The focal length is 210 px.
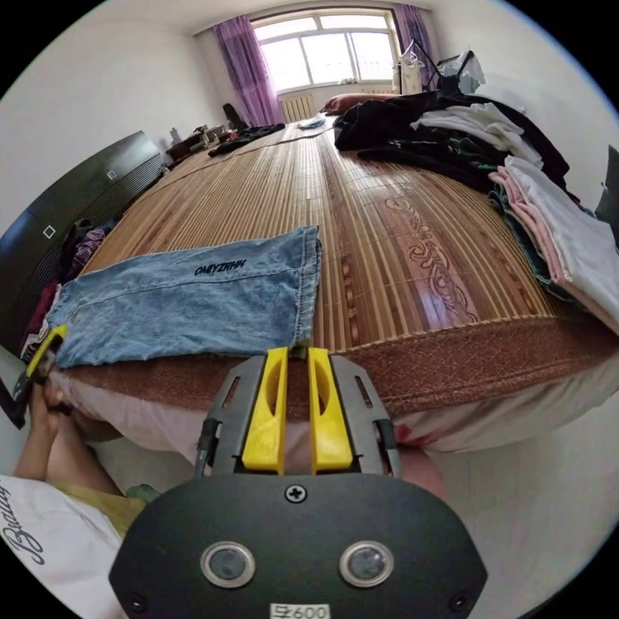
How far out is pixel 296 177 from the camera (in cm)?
50.1

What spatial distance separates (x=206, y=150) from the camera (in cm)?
146.0

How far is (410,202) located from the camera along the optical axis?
288mm

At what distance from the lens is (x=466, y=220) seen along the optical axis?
0.785 ft

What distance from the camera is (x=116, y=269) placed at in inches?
15.91

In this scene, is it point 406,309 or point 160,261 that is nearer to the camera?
point 406,309

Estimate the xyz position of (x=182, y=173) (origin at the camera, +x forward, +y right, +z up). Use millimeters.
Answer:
(1023, -758, 861)

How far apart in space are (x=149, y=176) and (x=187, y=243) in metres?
1.837

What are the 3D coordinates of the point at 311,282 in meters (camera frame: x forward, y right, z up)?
(0.249, 0.002, 0.032)

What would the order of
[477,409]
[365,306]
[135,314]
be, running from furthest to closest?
[135,314]
[365,306]
[477,409]

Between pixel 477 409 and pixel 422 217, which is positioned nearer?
pixel 477 409

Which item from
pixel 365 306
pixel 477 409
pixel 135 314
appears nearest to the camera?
pixel 477 409

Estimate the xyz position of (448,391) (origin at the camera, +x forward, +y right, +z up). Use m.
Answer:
(0.138, 0.109, -0.060)

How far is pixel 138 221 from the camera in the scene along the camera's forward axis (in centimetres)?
69.6

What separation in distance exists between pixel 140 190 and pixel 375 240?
2.051m

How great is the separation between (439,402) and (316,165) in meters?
0.615

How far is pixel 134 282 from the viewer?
358 mm

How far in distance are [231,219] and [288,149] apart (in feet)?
1.673

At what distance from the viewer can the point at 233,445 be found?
0.184 feet

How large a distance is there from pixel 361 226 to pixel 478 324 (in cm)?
20.3

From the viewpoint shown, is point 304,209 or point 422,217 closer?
point 422,217

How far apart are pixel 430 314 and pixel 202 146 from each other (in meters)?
2.486

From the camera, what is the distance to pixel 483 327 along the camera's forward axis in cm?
15.3
